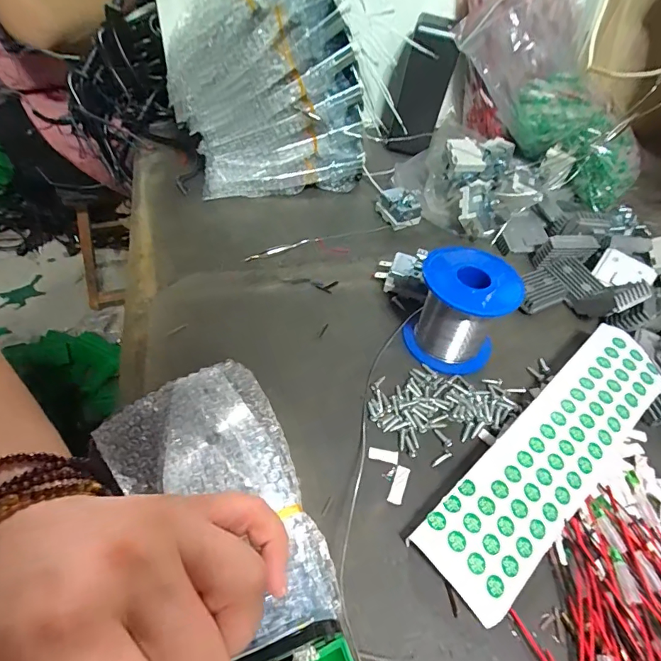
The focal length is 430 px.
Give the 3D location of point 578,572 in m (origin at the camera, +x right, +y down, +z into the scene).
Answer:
(0.128, 0.125, 0.222)

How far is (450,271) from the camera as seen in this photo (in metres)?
0.281

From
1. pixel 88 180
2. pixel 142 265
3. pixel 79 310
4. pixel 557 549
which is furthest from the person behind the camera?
pixel 79 310

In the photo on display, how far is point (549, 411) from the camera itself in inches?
10.53

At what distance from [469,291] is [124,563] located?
22.8 centimetres

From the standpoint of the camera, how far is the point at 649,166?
570mm

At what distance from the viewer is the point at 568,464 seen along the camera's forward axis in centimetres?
24.8

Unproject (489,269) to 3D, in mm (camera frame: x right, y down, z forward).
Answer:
(106, -40, 287)

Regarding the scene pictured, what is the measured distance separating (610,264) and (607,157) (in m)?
0.155

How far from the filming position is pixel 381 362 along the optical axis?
0.993ft

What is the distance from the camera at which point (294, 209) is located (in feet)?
1.413

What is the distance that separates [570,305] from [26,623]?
1.295ft

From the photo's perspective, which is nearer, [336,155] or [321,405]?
[321,405]

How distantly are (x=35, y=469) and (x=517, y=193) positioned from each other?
434 millimetres

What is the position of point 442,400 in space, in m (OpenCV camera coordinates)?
(0.074, 0.047, 0.287)

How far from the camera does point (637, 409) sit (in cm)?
27.9

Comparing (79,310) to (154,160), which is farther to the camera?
(79,310)

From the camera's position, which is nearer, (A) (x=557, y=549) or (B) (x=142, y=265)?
(A) (x=557, y=549)

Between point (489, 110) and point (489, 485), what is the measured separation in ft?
1.516

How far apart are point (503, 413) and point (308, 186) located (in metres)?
0.292

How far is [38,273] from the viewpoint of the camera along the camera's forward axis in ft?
4.372

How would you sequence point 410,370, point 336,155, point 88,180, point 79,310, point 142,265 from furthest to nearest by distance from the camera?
point 79,310
point 88,180
point 336,155
point 142,265
point 410,370

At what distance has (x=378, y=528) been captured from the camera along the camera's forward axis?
0.765 ft
